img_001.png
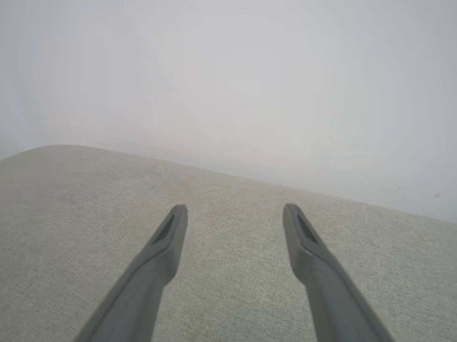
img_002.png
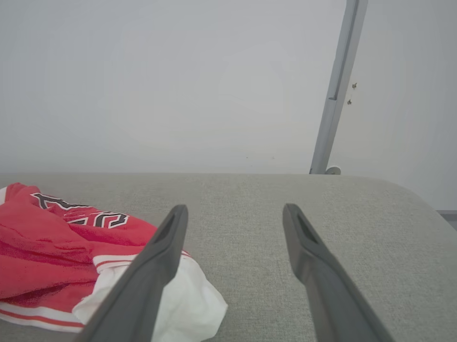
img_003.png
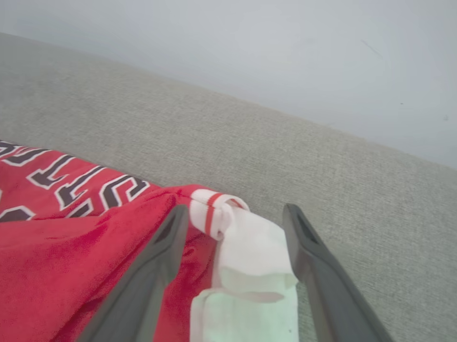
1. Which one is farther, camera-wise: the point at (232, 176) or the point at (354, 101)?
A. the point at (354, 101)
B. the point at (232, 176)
A
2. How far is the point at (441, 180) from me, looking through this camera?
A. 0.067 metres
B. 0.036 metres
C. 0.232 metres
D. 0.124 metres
C
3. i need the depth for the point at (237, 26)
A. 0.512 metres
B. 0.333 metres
B
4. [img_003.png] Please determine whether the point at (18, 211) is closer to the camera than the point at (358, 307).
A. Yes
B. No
B
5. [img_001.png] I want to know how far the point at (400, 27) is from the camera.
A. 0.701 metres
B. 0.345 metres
B
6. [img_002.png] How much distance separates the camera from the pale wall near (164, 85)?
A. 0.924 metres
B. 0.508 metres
B
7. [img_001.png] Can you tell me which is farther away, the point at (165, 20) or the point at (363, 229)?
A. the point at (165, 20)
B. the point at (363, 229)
A
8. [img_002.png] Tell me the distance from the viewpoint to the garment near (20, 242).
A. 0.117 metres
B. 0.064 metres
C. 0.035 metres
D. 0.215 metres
D
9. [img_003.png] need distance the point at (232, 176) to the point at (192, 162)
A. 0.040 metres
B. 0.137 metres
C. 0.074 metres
A
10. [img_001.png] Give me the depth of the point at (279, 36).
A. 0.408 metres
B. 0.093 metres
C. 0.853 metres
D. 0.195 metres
A
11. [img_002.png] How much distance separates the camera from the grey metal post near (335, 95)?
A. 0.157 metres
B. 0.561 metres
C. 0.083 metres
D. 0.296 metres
B
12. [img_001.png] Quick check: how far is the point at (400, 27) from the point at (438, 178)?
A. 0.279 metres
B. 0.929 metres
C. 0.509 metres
A
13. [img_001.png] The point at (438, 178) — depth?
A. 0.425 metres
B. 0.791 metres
A
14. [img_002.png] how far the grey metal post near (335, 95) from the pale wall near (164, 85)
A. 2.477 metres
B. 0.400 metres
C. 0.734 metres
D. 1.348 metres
B
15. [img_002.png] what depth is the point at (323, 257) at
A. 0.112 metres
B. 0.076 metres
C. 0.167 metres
B
